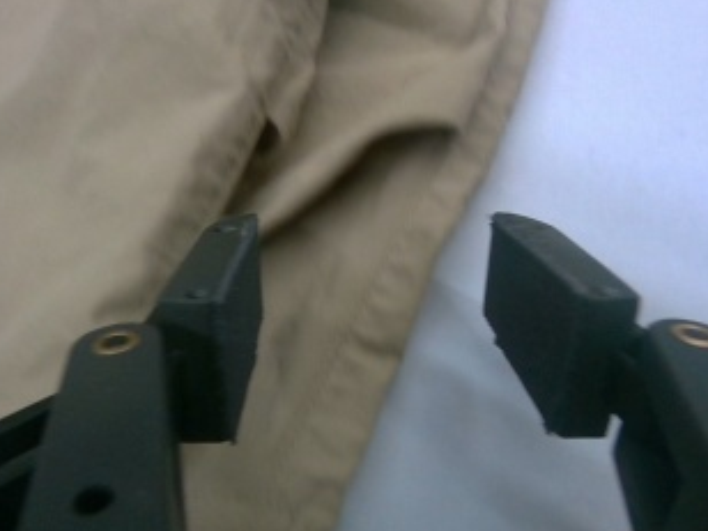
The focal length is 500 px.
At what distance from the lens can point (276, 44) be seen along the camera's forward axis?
0.134 m

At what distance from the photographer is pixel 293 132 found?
13.6 cm

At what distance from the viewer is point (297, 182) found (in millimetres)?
119

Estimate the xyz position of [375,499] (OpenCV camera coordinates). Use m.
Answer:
(0.004, 0.045, 0.097)

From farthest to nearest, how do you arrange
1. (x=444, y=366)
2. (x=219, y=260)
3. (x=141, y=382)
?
1. (x=444, y=366)
2. (x=219, y=260)
3. (x=141, y=382)

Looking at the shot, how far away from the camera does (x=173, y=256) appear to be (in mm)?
115

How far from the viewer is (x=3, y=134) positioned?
0.500ft

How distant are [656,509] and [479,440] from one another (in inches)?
1.65

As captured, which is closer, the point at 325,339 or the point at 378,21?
the point at 325,339

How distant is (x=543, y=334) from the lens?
79 mm

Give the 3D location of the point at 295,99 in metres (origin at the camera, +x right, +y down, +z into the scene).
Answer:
(-0.016, -0.046, 0.137)

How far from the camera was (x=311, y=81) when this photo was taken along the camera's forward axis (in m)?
0.142

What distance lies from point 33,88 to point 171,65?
59 millimetres

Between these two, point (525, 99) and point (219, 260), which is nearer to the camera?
point (219, 260)

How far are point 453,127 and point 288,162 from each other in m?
0.043

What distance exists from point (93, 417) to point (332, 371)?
0.049 metres

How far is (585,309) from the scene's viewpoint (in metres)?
0.071

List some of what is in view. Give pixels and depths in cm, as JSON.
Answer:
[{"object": "stitched hem", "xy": [394, 299], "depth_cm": 10.0}]
